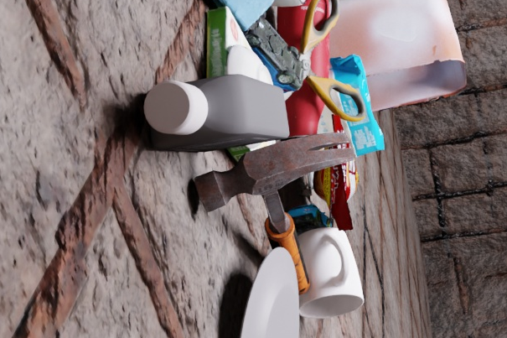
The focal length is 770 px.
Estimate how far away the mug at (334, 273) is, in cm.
93.6
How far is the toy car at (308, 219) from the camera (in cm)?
97.7
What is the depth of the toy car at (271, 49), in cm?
89.8
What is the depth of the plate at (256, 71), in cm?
75.4
